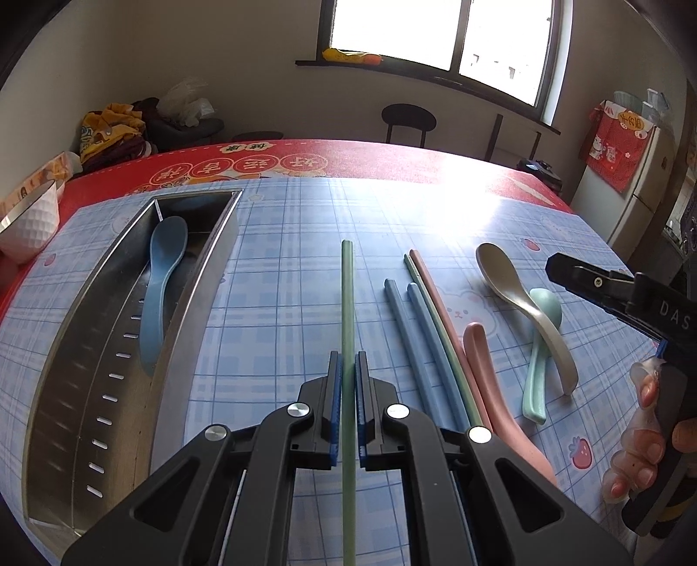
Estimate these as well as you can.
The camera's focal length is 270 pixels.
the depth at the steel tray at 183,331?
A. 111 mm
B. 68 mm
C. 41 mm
A. 111 mm

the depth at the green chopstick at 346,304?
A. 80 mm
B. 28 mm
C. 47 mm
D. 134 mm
D. 134 mm

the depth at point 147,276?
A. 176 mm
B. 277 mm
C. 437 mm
A. 176 mm

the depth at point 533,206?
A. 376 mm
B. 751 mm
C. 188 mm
A. 376 mm

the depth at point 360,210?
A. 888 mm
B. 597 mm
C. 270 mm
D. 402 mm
C. 270 mm

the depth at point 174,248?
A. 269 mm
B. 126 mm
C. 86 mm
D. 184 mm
D. 184 mm

